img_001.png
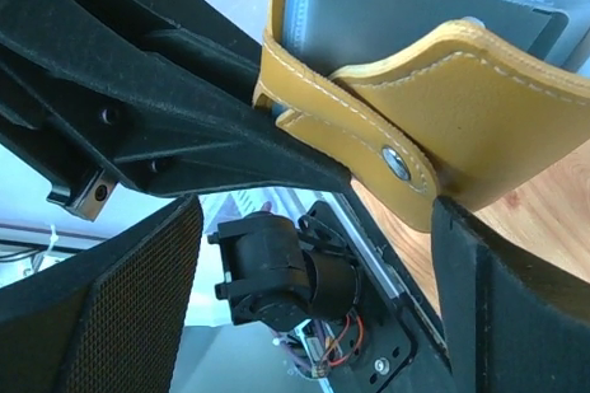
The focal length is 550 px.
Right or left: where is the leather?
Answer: right
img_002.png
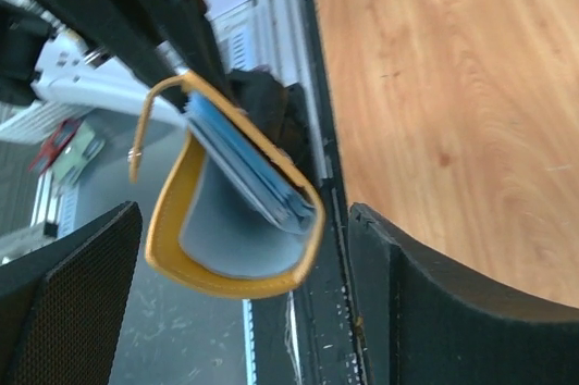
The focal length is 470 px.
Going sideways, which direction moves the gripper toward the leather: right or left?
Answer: left
